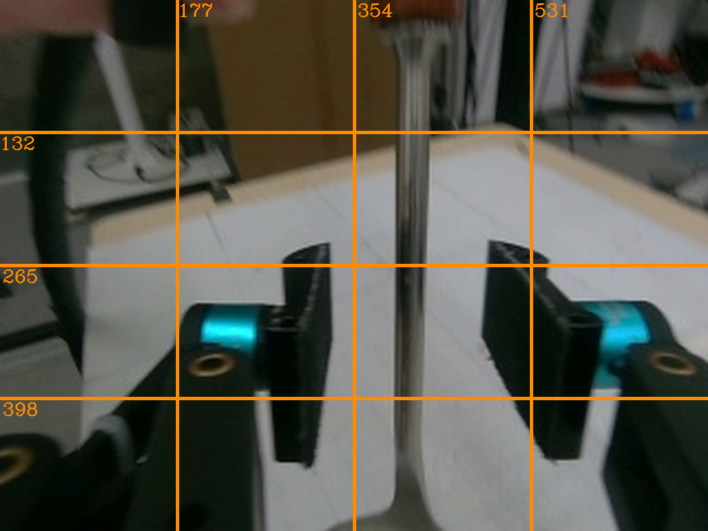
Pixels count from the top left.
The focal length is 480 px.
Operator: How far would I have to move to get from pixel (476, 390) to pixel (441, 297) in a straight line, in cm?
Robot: 9.6
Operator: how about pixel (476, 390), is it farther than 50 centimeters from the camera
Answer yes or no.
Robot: no
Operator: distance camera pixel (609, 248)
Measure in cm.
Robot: 42.3
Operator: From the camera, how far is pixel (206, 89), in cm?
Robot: 239.7
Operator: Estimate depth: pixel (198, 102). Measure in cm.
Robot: 241.0
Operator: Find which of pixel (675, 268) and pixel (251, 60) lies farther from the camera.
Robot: pixel (251, 60)
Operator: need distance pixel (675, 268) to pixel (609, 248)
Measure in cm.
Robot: 5.3
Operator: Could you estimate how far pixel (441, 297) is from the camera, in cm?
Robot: 38.4
